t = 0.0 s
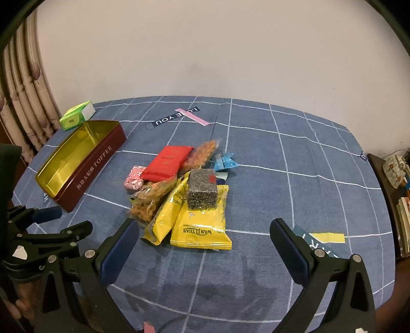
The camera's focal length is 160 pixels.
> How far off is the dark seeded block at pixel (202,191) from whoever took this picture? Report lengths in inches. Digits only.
7.2
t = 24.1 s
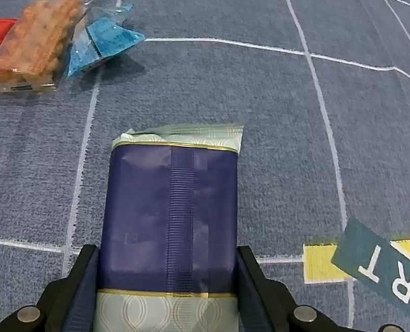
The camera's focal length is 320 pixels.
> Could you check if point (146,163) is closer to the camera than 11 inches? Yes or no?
Yes
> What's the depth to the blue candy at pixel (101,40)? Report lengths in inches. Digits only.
5.6
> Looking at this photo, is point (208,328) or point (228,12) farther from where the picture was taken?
point (228,12)
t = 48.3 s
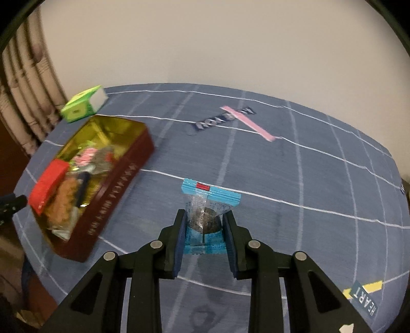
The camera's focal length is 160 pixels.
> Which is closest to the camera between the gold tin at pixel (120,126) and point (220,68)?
gold tin at pixel (120,126)
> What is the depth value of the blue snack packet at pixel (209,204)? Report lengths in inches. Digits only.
4.3
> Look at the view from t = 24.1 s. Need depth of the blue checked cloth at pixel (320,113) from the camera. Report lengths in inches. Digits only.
6.6
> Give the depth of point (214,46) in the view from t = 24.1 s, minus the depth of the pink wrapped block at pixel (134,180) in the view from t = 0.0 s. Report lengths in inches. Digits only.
-2.4
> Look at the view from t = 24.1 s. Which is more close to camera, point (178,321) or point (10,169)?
point (178,321)
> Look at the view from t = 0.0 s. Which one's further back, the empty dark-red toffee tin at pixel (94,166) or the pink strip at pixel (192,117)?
pink strip
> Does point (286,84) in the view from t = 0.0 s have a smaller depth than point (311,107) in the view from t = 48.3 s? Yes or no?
No
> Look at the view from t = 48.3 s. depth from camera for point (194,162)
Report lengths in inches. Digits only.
9.4
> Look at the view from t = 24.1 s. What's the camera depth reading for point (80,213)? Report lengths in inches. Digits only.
5.0
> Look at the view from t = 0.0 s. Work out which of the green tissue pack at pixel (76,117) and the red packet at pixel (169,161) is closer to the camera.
red packet
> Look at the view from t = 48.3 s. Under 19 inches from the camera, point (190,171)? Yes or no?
Yes
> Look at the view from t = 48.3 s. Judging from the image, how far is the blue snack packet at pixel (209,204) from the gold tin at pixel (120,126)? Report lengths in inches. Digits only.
9.8
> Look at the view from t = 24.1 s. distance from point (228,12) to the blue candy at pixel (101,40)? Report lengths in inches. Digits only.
3.8
